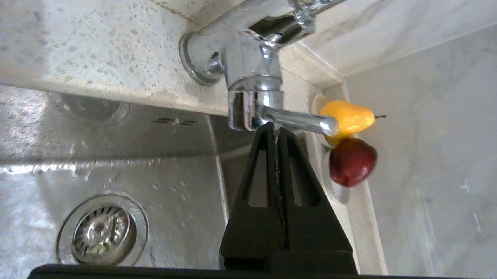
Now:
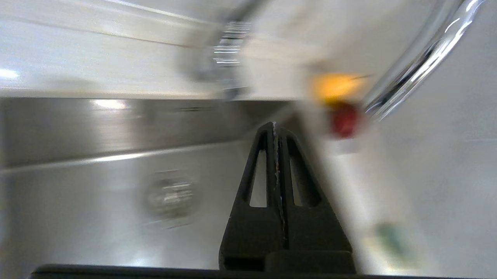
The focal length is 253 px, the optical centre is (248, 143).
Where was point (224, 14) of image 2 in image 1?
out of view
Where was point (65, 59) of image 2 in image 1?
out of view
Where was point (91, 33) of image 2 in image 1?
out of view
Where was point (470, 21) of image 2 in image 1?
out of view
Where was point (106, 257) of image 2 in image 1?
out of view
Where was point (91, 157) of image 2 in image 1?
out of view
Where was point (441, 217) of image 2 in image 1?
out of view
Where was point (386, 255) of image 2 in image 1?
out of view
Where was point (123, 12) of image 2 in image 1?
out of view
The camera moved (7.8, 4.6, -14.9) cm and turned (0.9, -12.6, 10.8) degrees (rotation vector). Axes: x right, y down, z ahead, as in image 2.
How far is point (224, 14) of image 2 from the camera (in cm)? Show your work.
Match in image 1: out of view, so can't triangulate
Depth by eye ≈ 32.8 cm
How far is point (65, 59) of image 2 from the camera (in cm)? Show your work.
Match in image 1: out of view, so can't triangulate
Depth by eye ≈ 28.1 cm
